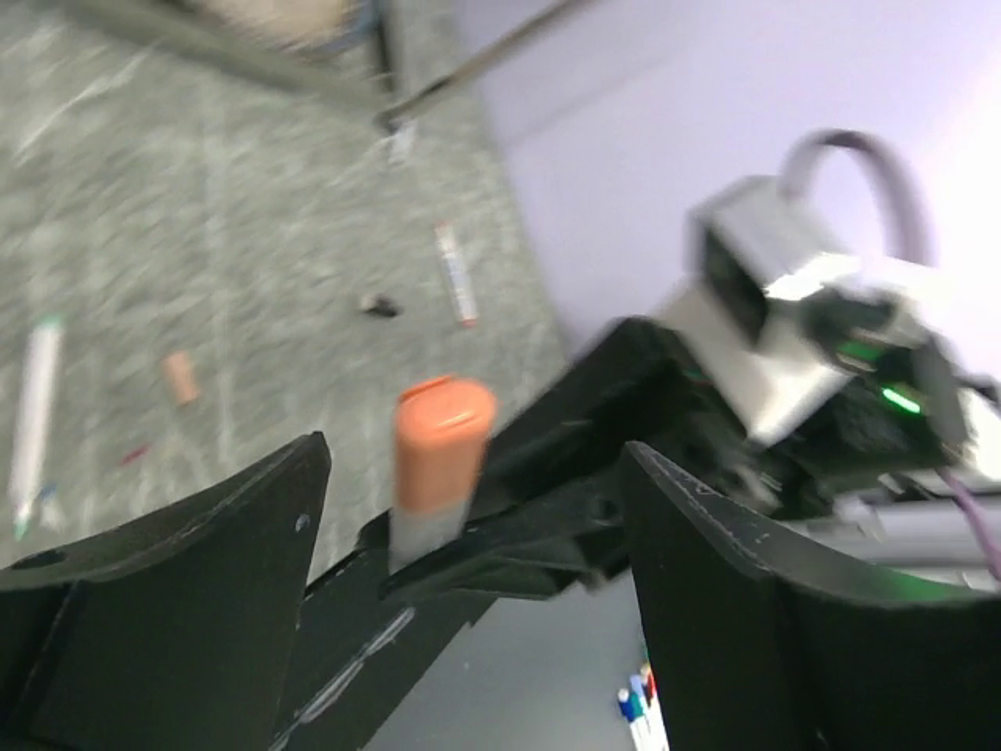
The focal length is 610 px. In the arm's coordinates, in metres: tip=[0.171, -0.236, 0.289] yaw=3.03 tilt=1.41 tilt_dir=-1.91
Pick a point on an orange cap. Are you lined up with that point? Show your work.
Orange cap: at (446, 415)
Going straight down, the gripper lands at: (468, 453)
Error right in the picture ≈ -0.012 m
Error up in the picture ≈ 0.006 m
Picture right, in the arm's axes = (cos(yaw), sin(yaw)) = (cos(3.03), sin(3.03)) = (-0.994, 0.111)
Picture up, in the arm's axes = (-sin(yaw), cos(yaw)) = (-0.111, -0.994)
Move = error right × picture right + error up × picture up = -0.012 × (-0.994, 0.111) + 0.006 × (-0.111, -0.994) = (0.011, -0.007) m
Target = tip + move = (0.171, -0.236) + (0.011, -0.007) = (0.182, -0.243) m
Distance to move = √(0.011² + (-0.007)²) = 0.013 m
Lined up (within 0.02 m)? 0.013 < 0.02, so yes
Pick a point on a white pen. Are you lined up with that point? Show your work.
White pen: at (47, 337)
Going straight down, the gripper lands at: (468, 453)
Error right in the picture ≈ -0.019 m
Error up in the picture ≈ 0.100 m
Picture right, in the arm's axes = (cos(yaw), sin(yaw)) = (cos(3.03), sin(3.03)) = (-0.994, 0.111)
Picture up, in the arm's axes = (-sin(yaw), cos(yaw)) = (-0.111, -0.994)
Move = error right × picture right + error up × picture up = -0.019 × (-0.994, 0.111) + 0.100 × (-0.111, -0.994) = (0.008, -0.102) m
Target = tip + move = (0.171, -0.236) + (0.008, -0.102) = (0.179, -0.338) m
Distance to move = √(0.008² + (-0.102)²) = 0.102 m
Lined up (within 0.02 m)? 0.102 ≥ 0.02, so no
